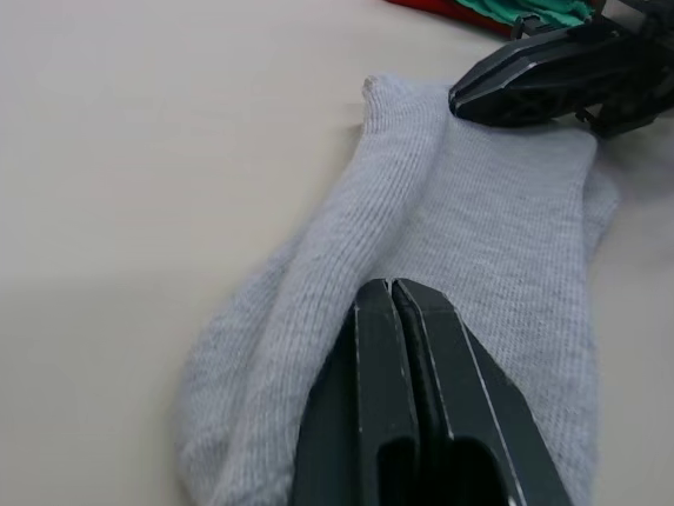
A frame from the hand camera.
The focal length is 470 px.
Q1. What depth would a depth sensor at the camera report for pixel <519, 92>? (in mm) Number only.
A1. 175

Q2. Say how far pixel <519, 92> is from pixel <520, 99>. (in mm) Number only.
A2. 4

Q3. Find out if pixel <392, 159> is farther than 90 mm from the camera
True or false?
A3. True

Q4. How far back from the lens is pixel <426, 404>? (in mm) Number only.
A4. 60

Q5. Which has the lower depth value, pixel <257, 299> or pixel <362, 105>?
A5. pixel <257, 299>

